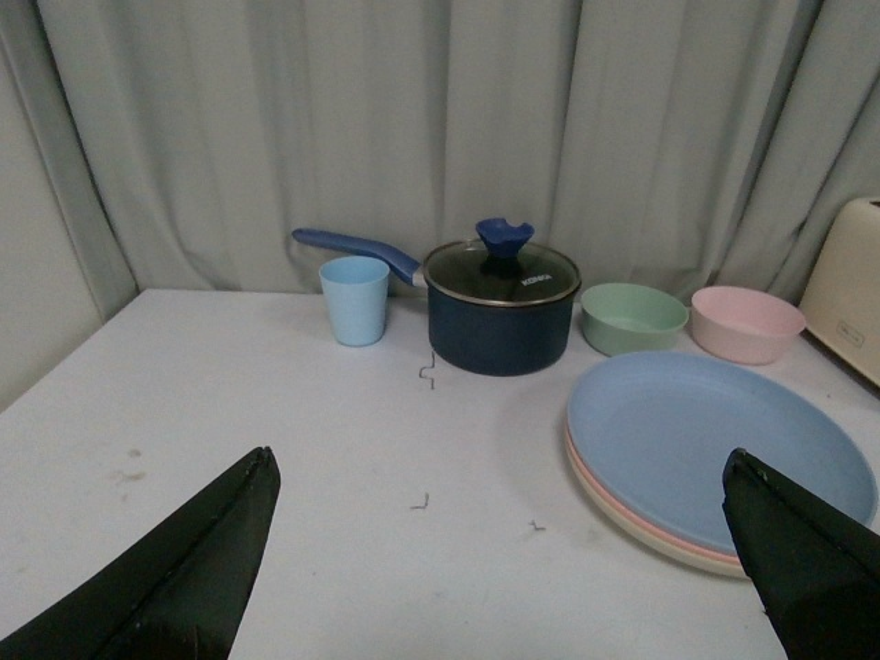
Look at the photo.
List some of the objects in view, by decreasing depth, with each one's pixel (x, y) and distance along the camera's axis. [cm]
1. green bowl: [618, 318]; 68.0 cm
2. pink bowl: [737, 325]; 67.3 cm
3. gray curtain: [106, 272]; 66.5 cm
4. cream toaster: [840, 301]; 60.5 cm
5. gray curtain: [678, 147]; 60.0 cm
6. glass pot lid: [480, 271]; 57.9 cm
7. light blue cup: [355, 288]; 57.8 cm
8. dark blue saucepan: [501, 303]; 52.7 cm
9. blue plate: [659, 431]; 48.5 cm

